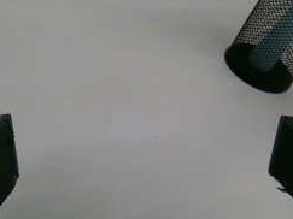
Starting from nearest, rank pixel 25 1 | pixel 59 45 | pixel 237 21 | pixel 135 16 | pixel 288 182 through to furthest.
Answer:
pixel 288 182
pixel 59 45
pixel 25 1
pixel 135 16
pixel 237 21

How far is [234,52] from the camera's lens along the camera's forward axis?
301mm

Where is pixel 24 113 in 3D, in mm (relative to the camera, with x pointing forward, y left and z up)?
(183, 88, -3)

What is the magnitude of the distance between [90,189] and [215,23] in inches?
11.97

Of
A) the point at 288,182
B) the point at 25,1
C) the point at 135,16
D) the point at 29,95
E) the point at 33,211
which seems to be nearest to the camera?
the point at 288,182

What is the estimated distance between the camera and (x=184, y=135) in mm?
217

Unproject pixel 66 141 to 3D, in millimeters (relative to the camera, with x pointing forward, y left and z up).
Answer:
(179, 56, -22)

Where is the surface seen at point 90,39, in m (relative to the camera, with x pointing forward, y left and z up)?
(0.266, 0.058, 0.071)

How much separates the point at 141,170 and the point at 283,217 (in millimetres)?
111

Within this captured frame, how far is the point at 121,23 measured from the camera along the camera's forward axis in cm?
30.5

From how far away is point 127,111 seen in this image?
0.215m

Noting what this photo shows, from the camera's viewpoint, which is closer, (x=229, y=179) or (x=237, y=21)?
(x=229, y=179)

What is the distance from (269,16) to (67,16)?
0.202m

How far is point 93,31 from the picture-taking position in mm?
276

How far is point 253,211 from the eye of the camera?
7.45 inches

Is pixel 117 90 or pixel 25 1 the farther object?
pixel 25 1

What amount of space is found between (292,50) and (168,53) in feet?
0.390

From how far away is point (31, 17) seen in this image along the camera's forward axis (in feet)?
0.858

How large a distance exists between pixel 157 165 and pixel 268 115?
0.478 feet

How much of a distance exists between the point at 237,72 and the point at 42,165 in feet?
0.755

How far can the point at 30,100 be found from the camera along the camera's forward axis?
0.630 feet

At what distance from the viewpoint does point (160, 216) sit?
0.164 meters
